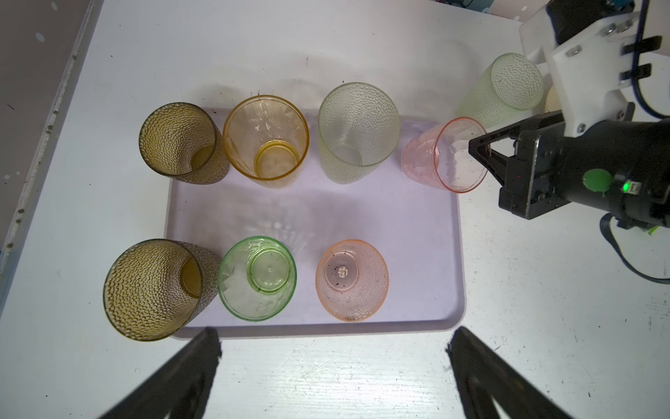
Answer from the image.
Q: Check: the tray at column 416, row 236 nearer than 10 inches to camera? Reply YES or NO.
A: NO.
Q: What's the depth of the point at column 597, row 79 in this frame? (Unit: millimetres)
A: Estimated at 157 millimetres.
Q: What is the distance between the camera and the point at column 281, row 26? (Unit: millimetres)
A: It's about 357 millimetres away.
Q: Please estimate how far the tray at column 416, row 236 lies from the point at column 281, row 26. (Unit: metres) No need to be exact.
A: It's about 0.35 metres.
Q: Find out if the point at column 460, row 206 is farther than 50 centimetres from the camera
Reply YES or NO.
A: NO.
